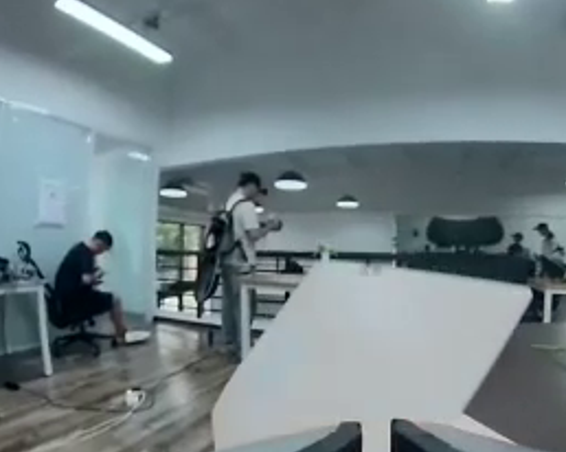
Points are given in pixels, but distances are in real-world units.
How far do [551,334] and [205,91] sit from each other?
4.730 m

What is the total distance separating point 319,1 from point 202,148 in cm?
227.5

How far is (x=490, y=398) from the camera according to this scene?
1.490 ft

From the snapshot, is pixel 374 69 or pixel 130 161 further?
pixel 130 161

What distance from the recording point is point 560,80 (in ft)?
8.084

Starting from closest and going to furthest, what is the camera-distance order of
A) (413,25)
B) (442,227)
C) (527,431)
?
(527,431) < (442,227) < (413,25)

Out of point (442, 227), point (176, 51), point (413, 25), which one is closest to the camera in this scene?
point (442, 227)

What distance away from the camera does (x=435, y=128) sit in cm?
306.0

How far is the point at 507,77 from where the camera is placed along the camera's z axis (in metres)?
2.728

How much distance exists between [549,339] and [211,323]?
154.88 inches

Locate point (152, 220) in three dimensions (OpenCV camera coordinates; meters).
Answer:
(-1.827, -0.091, 4.710)

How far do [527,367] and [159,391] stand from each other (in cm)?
235.9

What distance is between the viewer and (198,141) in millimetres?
4490

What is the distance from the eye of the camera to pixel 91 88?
3787 millimetres

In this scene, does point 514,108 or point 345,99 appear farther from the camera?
point 345,99

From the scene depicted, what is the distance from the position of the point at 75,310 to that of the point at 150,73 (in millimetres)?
3209

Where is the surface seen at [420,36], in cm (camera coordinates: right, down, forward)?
(138.0, -211.3, 317.6)

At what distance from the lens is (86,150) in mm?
3802

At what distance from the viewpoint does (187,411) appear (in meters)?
1.934

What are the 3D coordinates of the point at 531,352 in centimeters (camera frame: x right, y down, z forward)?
(61.6, 31.8, 64.5)

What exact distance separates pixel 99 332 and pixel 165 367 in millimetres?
1222

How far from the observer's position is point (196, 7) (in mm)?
3583
